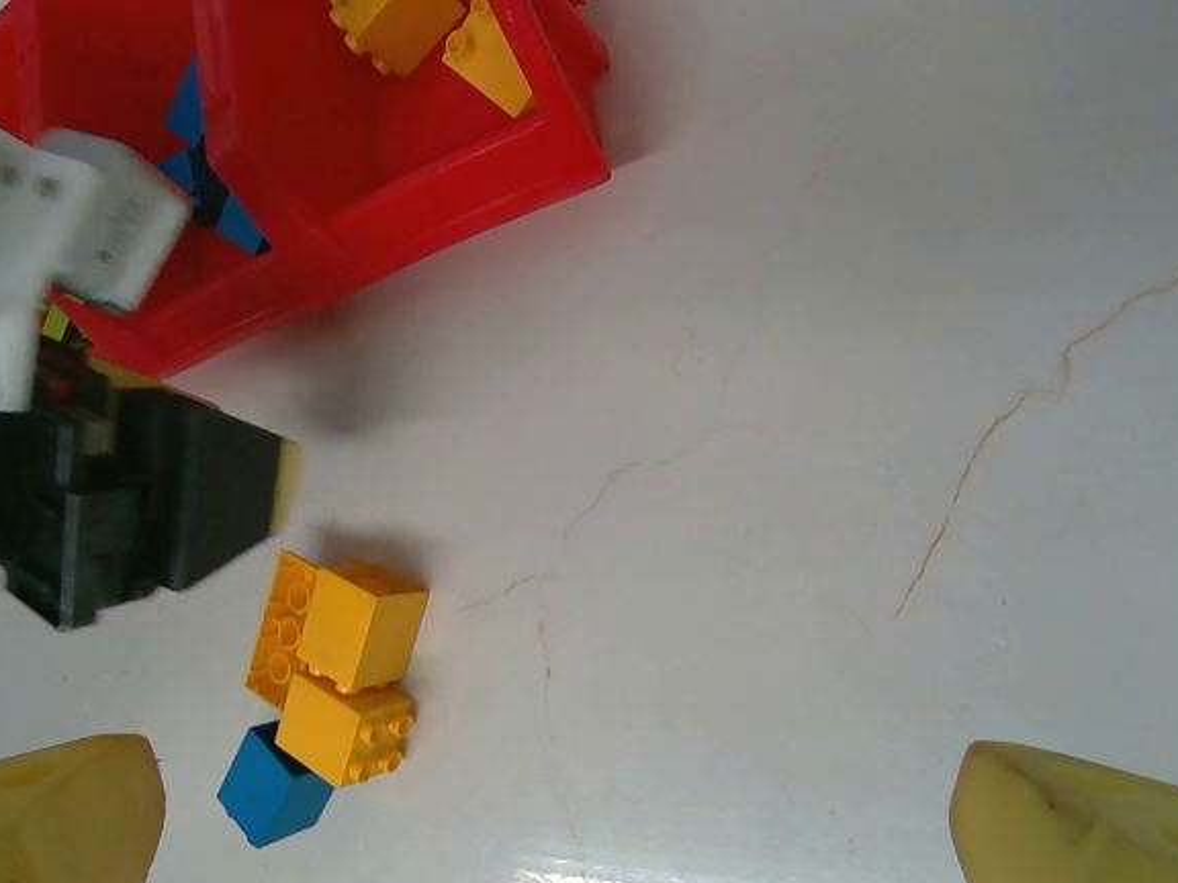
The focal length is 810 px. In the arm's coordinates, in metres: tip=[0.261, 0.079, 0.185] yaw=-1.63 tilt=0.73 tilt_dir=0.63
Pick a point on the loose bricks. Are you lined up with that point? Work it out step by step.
Loose bricks: at (344, 655)
Spot straight below the gripper: (839, 640)
Error right in the image ≈ -0.174 m
Error up in the image ≈ -0.012 m
Image right, in the arm's axes = (cos(yaw), sin(yaw)) = (cos(-1.63), sin(-1.63)) = (-0.059, -0.998)
Image up, in the arm's axes = (-sin(yaw), cos(yaw)) = (0.998, -0.059)
Move = error right × image right + error up × image up = -0.174 × (-0.059, -0.998) + (-0.012) × (0.998, -0.059) = (-0.002, 0.174) m
New position = tip + move = (0.261, 0.079) + (-0.002, 0.174) = (0.259, 0.253) m
Distance to move = √((-0.002)² + 0.174²) = 0.174 m
Lined up (within 0.02 m)? 0.174 ≥ 0.02, so no
